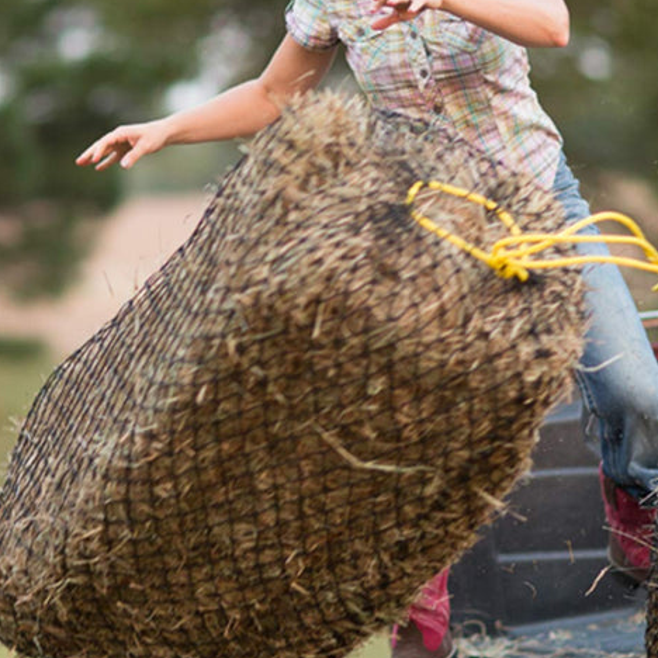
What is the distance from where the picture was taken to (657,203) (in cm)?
1319

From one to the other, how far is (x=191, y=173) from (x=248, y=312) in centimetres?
3841

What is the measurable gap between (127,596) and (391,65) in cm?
137

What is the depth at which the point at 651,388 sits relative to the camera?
21.1 ft

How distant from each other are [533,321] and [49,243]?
1495 inches

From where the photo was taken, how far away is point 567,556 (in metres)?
7.73

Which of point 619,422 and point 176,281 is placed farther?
point 619,422

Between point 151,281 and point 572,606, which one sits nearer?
point 151,281

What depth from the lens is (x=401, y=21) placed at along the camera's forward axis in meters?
5.84

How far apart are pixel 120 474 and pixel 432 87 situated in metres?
1.38

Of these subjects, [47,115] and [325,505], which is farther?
[47,115]

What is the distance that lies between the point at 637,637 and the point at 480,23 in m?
2.19

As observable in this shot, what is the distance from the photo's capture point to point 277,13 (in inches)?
1140

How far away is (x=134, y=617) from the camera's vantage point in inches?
213

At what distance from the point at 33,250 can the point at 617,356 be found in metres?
37.0

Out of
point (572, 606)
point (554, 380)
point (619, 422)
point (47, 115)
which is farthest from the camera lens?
point (47, 115)

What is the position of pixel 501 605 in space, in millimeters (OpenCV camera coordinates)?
(376, 602, 7768)

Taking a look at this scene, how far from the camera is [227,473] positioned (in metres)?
5.12

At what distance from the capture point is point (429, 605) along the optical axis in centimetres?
679

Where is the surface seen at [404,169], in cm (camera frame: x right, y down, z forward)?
(11, -23, 516)

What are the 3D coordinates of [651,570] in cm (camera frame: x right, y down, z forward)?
(57, 43, 631)

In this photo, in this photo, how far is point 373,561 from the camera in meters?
5.21

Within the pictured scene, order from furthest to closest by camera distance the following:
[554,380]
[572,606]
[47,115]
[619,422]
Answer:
[47,115] > [572,606] > [619,422] > [554,380]
